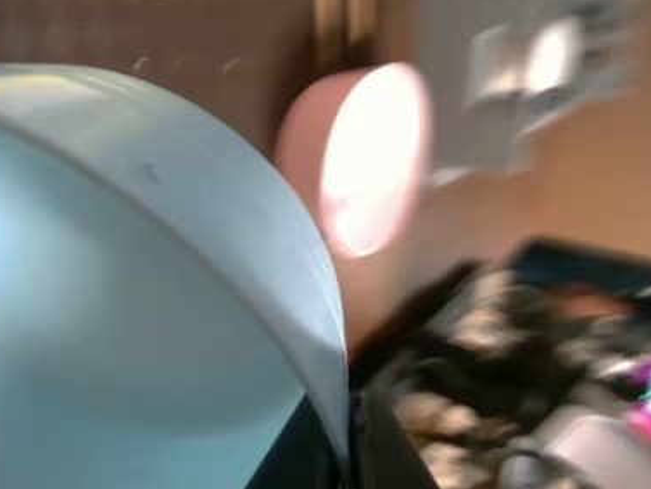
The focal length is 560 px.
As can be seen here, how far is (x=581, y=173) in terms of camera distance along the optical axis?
0.949 metres

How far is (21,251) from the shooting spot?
13.7cm

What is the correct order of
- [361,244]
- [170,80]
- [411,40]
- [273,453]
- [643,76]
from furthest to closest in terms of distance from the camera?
[643,76] → [411,40] → [361,244] → [170,80] → [273,453]

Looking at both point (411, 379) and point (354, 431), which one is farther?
point (411, 379)

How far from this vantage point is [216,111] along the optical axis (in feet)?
0.952

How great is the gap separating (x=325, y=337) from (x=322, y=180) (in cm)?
22.2

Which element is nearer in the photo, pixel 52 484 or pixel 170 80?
pixel 52 484

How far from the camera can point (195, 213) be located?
80 mm

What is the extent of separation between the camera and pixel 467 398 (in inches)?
20.51

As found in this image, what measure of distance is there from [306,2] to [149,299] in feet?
0.789

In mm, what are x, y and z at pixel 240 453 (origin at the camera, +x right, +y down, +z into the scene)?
(-20, 51, 139)

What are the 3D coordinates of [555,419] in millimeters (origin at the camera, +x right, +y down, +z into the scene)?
(197, 149, 479)

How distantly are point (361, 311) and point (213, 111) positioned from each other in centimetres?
24.7

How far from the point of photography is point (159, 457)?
14.2cm

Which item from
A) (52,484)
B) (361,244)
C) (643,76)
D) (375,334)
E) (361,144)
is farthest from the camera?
(643,76)

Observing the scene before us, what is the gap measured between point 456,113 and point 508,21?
0.259 ft

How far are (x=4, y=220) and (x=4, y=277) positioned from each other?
1.5 centimetres

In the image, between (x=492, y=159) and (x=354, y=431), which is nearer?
(x=354, y=431)

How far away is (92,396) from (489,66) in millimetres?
377

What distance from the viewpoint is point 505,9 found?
0.401 m

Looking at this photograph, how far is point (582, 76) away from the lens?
0.808m

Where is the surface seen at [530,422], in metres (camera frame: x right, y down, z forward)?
(0.180, 0.155, 0.490)

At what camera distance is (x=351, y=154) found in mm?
397
